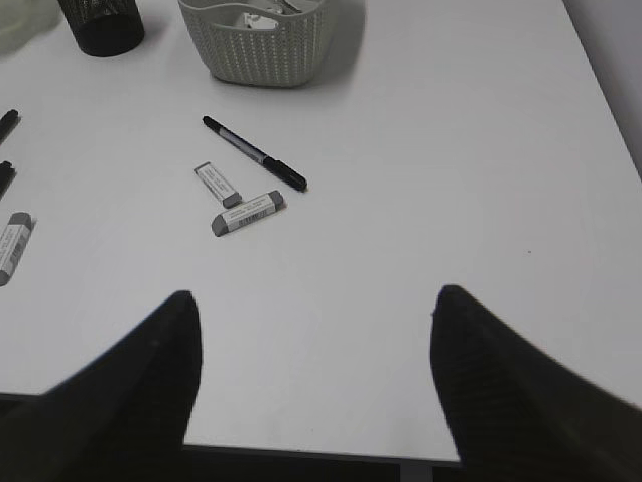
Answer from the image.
- the surface at (282,315) camera distance (metres): 0.373
- the surface at (136,172) camera distance (metres): 0.460
- the surface at (19,458) camera distance (metres): 0.061
- the surface at (508,210) camera distance (metres): 0.424
- the surface at (222,171) camera distance (metres): 0.458
- the surface at (380,379) camera distance (metres): 0.344
